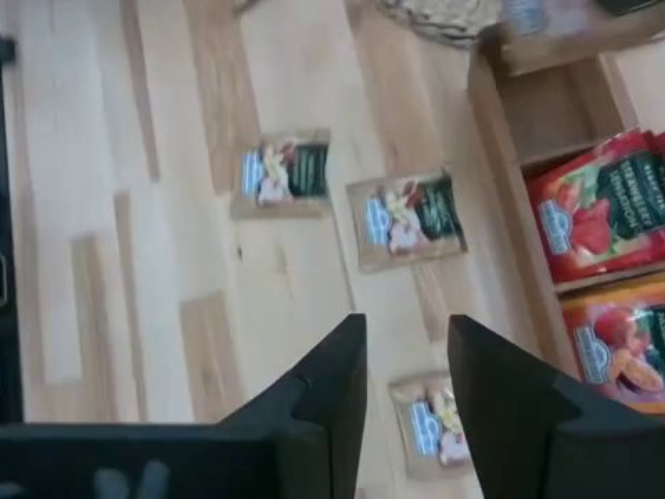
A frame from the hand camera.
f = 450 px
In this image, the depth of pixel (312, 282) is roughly 32.7 centimeters.
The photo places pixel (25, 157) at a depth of 41.0 centimeters.
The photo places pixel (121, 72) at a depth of 40.2 centimeters.
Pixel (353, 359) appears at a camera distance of 8.0 centimeters.
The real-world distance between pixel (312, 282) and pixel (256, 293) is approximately 4.3 centimeters.
